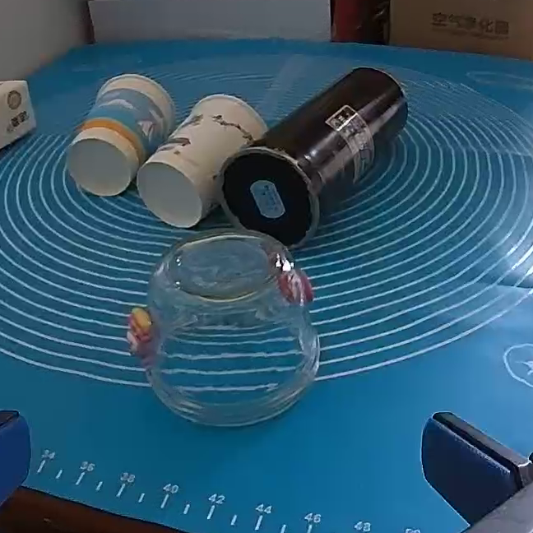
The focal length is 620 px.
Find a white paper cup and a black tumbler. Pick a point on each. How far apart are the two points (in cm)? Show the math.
White paper cup: at (179, 178), depth ≈ 38.0 cm
Black tumbler: at (317, 152), depth ≈ 35.8 cm
Gap in the image plane ≈ 8.4 cm
Depth gap = 38.0 - 35.8 = 2.2 cm
Total distance = √(gap in the image plane² + depth gap²) = √(8.4² + 2.2²) = 8.7 cm
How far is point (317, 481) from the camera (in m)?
0.240
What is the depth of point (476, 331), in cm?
30.5
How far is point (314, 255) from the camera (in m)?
0.371
